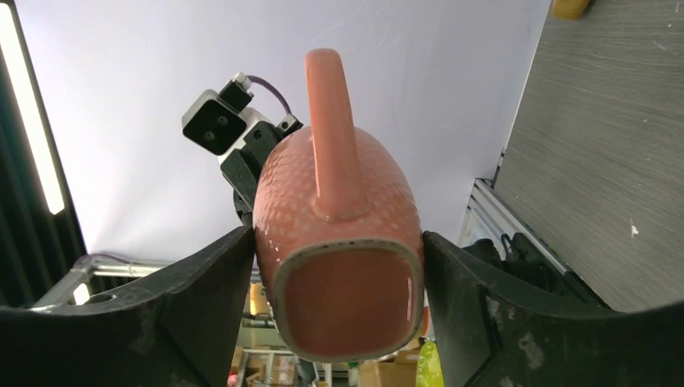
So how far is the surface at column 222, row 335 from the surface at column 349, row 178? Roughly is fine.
6 centimeters
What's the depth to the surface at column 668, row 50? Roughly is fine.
38 centimeters
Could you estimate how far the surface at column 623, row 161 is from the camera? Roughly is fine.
43 centimeters
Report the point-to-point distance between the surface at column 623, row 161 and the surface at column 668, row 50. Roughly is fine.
13 centimeters
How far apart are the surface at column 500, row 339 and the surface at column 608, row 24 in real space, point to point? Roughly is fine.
56 centimeters
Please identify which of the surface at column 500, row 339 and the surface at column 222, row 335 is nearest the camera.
the surface at column 500, row 339
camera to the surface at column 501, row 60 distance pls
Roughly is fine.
69 centimeters
